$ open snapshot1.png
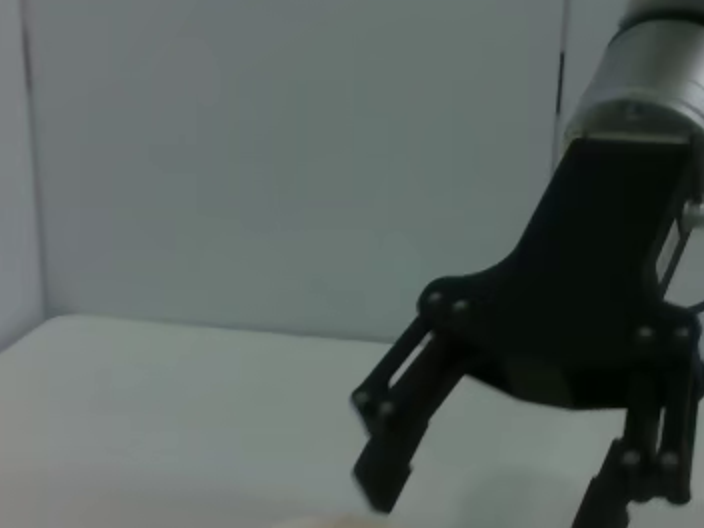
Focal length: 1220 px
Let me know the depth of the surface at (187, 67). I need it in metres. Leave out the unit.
0.887

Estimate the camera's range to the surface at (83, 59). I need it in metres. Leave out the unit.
0.898

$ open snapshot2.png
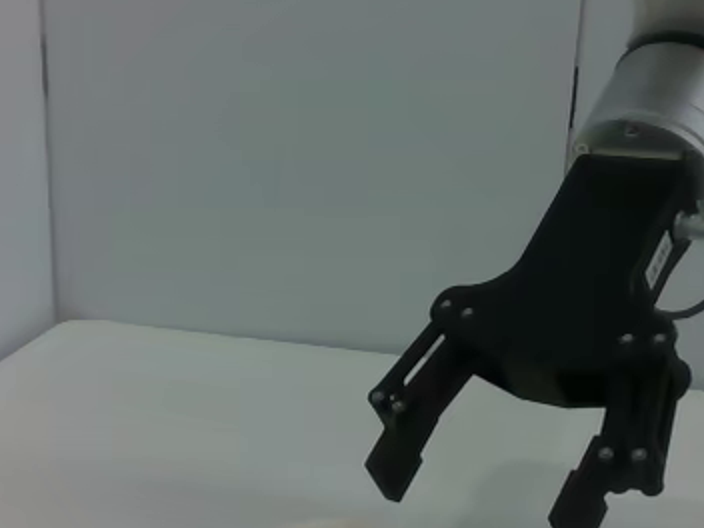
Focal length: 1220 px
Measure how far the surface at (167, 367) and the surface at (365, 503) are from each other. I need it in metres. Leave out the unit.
0.245

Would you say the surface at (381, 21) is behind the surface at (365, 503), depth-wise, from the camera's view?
Yes

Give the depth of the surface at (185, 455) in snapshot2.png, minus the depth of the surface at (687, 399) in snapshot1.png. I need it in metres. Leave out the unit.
0.362

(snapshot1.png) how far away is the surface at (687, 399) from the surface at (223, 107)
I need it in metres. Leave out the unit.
0.571

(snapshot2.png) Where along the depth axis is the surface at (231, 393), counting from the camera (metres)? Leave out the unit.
0.842

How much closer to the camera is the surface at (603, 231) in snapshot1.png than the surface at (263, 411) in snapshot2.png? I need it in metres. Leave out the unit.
0.394

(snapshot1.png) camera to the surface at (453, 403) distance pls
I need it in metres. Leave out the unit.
0.829

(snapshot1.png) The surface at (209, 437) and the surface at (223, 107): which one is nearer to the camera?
surface at (209, 437)

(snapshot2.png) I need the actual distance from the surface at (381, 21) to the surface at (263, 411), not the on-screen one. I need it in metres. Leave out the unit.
0.282

